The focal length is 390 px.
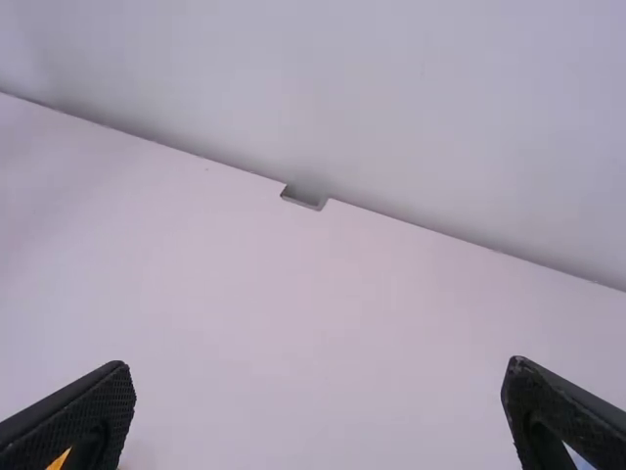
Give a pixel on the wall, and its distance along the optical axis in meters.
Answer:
(391,98), 0.432 meters

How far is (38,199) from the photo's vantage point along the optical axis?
0.52 meters

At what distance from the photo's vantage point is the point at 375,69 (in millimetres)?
416

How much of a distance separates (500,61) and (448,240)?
0.22 metres

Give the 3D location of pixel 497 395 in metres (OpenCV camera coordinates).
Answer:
(0.179, 0.152, 0.372)

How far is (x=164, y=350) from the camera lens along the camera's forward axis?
0.39 meters

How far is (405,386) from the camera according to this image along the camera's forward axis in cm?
37.5

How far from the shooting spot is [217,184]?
0.56 m

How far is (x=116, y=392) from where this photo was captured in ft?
0.29

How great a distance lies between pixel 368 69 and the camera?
42.0 centimetres

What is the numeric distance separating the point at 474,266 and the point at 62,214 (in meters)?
0.54

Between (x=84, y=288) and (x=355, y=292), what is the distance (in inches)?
12.20

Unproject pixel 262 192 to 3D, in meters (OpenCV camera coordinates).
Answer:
(-0.074, -0.067, 0.549)

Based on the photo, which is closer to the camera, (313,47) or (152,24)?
(313,47)

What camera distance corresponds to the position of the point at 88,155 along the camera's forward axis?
1.935ft

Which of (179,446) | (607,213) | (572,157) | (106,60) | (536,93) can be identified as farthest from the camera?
(106,60)

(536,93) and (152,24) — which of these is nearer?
(536,93)

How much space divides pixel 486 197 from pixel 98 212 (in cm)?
50.3
